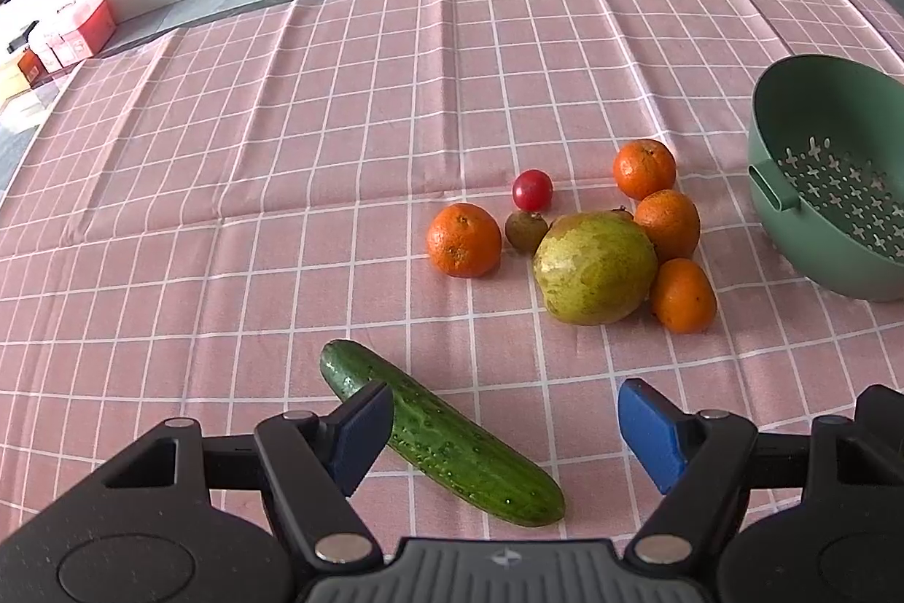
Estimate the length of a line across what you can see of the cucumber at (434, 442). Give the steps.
Physical size ≈ 3.6 cm
Edges: (416, 470), (458, 410)
Size in pixels = √((458 - 416)² + (470 - 410)²) = 73 px
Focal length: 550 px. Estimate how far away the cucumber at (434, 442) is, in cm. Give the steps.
Distance = focal length × physical size / size in pixels = 550 × 3.6 / 73 = 27.1 cm
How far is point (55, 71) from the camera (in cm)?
134.1
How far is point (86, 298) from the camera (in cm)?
34.3
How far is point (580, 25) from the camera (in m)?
0.49
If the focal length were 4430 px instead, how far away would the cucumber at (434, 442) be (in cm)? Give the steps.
Distance = focal length × physical size / size in pixels = 4430 × 3.6 / 73 = 218.5 cm
